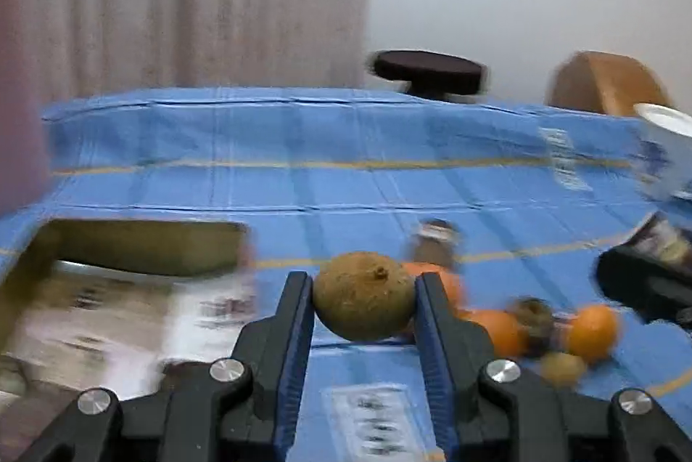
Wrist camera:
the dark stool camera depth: 211.1 cm
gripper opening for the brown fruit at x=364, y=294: 2.6 cm
